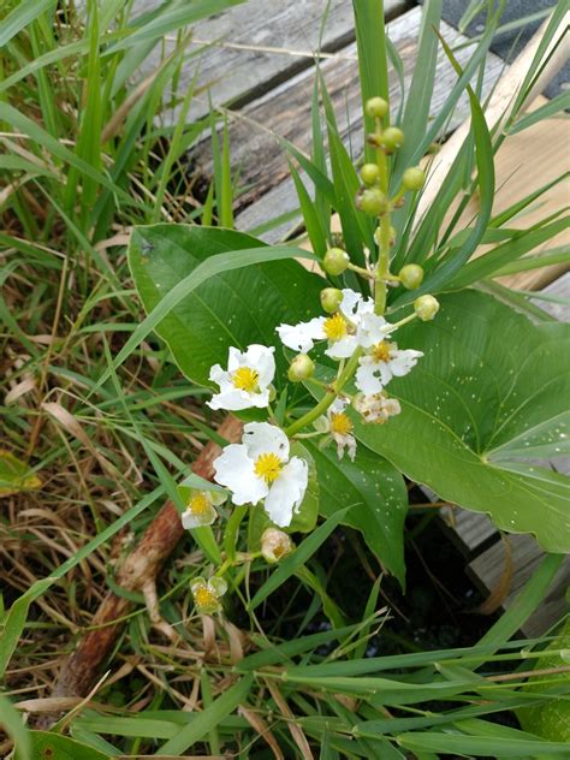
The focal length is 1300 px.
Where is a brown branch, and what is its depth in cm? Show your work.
Pixel: (134, 580)
Endpoints: (61, 695), (232, 419)
Span in pixels = √((232 − 61)² + (695 − 419)²) = 325 px
Actual span ≈ 32.0 cm
Distance from the camera = focal length × actual span / span in pixels = 1300 × 32.0 / 325 = 128.0 cm
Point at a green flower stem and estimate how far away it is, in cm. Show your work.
Pixel: (384, 230)
Endpoints: (379, 119), (381, 314)
Span in pixels = √((381 − 379)² + (314 − 119)²) = 195 px
Actual span ≈ 14.6 cm
Distance from the camera = focal length × actual span / span in pixels = 1300 × 14.6 / 195 = 97.3 cm
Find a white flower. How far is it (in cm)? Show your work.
Pixel: (263, 471)
Endpoints: (241, 443), (296, 510)
Span in pixels = √((296 − 241)² + (510 − 443)²) = 87 px
Actual span ≈ 6.5 cm
Distance from the camera = focal length × actual span / span in pixels = 1300 × 6.5 / 87 = 97.1 cm
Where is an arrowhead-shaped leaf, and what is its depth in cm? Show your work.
Pixel: (218, 296)
Endpoints: (129, 262), (309, 318)
Span in pixels = √((309 − 129)² + (318 − 262)²) = 189 px
Actual span ≈ 17.3 cm
Distance from the camera = focal length × actual span / span in pixels = 1300 × 17.3 / 189 = 119.0 cm
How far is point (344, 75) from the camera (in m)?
1.73
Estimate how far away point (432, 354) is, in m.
1.22
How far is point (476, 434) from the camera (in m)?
1.23
